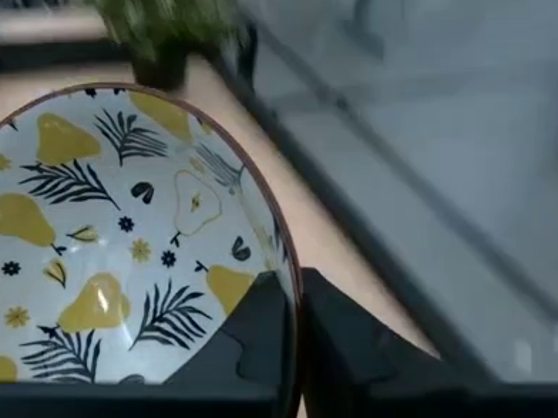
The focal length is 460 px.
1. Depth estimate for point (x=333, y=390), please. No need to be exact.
around 7 centimeters
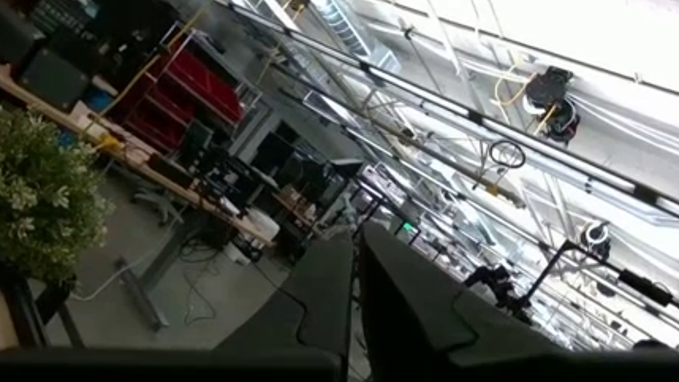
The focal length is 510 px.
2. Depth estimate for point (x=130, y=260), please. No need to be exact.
around 318 centimeters
